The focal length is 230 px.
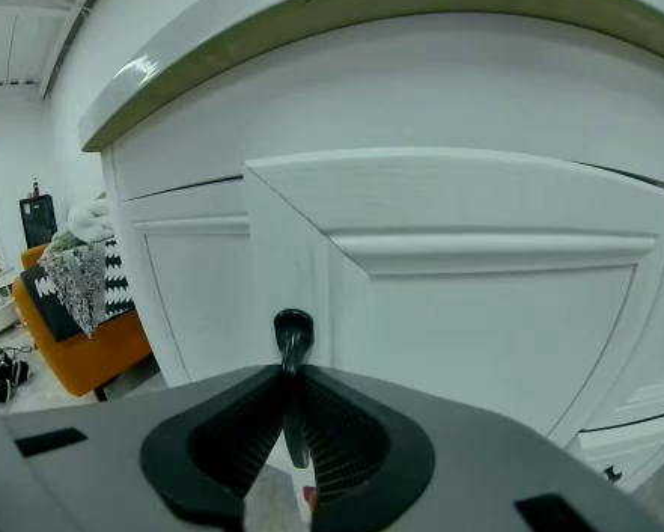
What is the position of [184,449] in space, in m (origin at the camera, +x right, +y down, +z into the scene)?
(-0.035, 0.047, 0.041)

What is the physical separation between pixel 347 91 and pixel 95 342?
813 millimetres

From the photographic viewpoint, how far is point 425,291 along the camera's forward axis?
0.16 meters

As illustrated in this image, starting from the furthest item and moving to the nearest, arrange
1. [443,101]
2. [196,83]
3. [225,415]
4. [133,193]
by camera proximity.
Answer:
[133,193]
[196,83]
[443,101]
[225,415]

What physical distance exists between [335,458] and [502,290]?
13.7 centimetres

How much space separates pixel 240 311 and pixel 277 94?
20.2 centimetres

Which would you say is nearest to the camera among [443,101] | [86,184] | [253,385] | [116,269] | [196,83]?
[253,385]

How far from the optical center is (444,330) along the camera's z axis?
157 millimetres

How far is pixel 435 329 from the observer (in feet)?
0.52

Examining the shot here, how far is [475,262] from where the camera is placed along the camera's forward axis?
0.14 meters

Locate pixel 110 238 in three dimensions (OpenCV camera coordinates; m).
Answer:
(-0.664, -0.077, 0.488)

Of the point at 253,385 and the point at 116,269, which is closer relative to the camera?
the point at 253,385

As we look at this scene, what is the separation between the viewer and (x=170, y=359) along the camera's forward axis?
32.4 centimetres

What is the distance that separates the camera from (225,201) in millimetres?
179

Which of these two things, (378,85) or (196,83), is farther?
(196,83)

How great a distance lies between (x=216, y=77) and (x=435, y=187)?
0.19 meters

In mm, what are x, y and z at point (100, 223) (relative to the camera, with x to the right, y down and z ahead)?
(-688, -122, 461)

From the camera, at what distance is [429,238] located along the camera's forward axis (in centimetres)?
14.0

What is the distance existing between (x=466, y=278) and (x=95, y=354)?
85.2 centimetres

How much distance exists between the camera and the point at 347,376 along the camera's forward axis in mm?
97

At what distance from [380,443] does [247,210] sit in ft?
0.57

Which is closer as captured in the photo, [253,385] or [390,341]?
[253,385]

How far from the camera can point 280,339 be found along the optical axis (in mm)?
107
